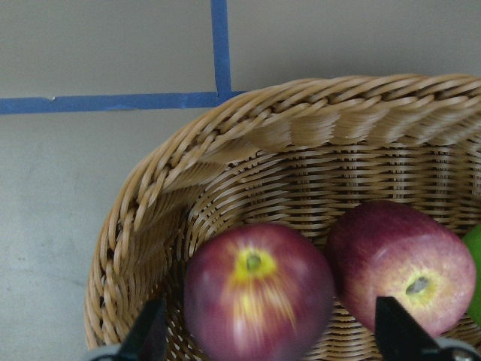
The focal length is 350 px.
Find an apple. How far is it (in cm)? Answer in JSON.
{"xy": [259, 282], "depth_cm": 16.7}
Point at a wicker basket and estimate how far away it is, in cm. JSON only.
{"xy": [291, 153], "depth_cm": 22.6}
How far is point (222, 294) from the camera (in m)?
0.168
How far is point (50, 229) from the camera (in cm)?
23.7
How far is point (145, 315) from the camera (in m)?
0.131
